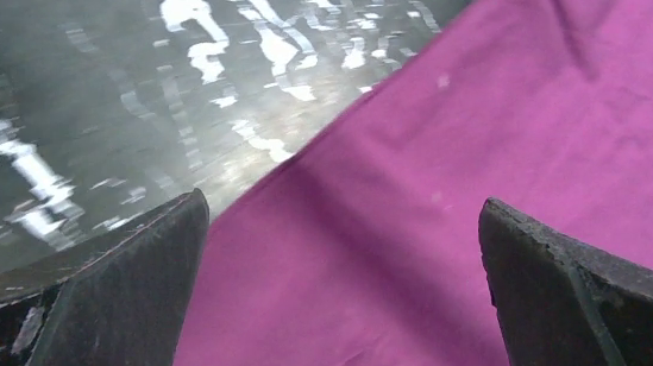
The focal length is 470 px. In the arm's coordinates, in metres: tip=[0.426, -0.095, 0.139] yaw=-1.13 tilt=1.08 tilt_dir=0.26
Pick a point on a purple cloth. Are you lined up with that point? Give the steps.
Purple cloth: pixel (572, 100)
Spot straight below the gripper: (273, 221)
Offset right in the image ~ 0.159 m
Offset up in the image ~ 0.069 m
Image right, in the arm's axes = (cos(yaw), sin(yaw)) = (cos(-1.13), sin(-1.13)) = (0.427, -0.904)
Image up, in the arm's axes = (-sin(yaw), cos(yaw)) = (0.904, 0.427)
Move = offset right * image right + offset up * image up = 0.159 * (0.427, -0.904) + 0.069 * (0.904, 0.427) = (0.130, -0.114) m
Goal = tip + move = (0.426, -0.095) + (0.130, -0.114) = (0.556, -0.209) m
Distance to move = sqrt(0.130**2 + (-0.114)**2) = 0.173 m
Lined up (within 0.02 m)? 0.173 >= 0.02, so no
